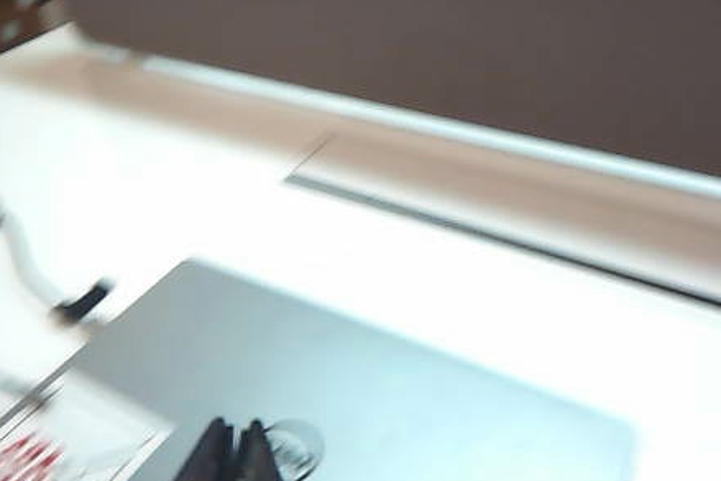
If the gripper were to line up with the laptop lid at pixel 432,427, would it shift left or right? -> right
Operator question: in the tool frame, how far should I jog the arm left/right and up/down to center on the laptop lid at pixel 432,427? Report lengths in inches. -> right: 2.9 inches / down: 10.4 inches
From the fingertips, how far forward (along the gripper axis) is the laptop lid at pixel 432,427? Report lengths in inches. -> roughly 8.6 inches
